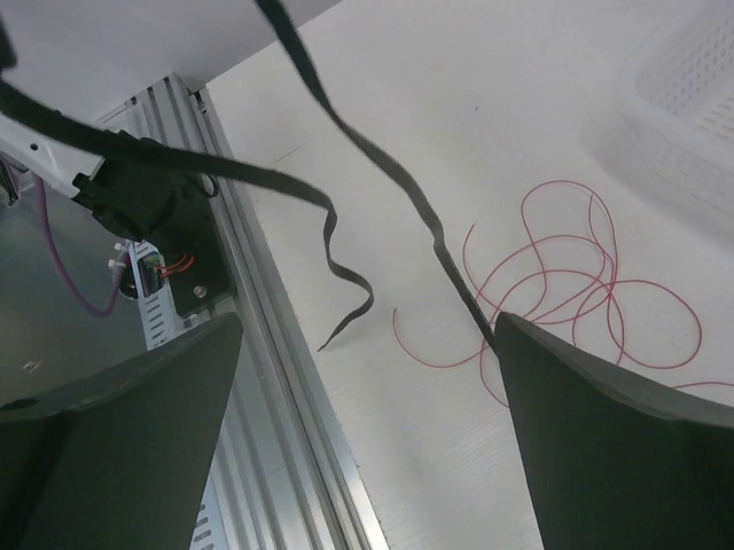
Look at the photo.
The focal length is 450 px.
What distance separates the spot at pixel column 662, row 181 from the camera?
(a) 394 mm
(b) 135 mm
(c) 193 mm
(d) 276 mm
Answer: a
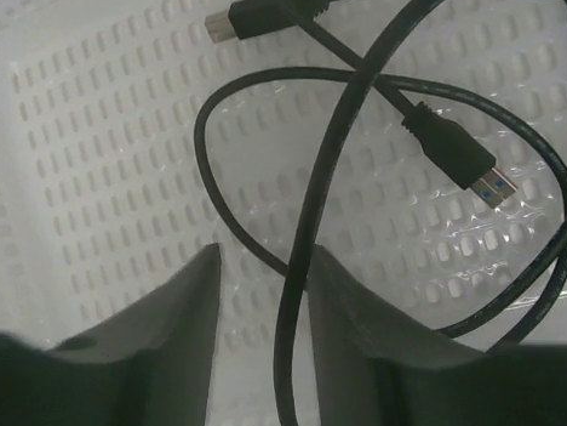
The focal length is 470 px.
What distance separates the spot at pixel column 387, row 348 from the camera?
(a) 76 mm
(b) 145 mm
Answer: a
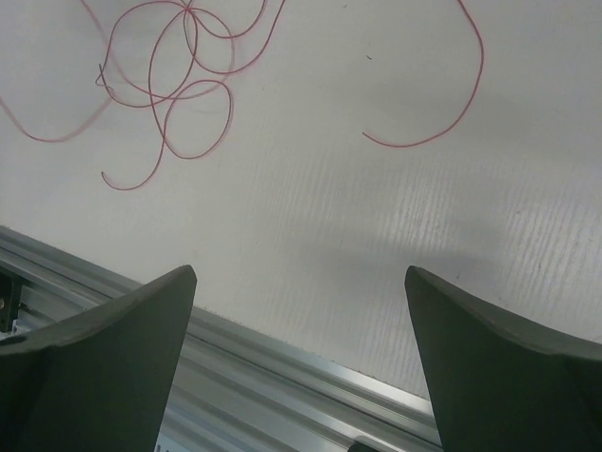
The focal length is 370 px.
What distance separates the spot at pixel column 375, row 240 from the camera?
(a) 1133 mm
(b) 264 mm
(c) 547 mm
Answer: b
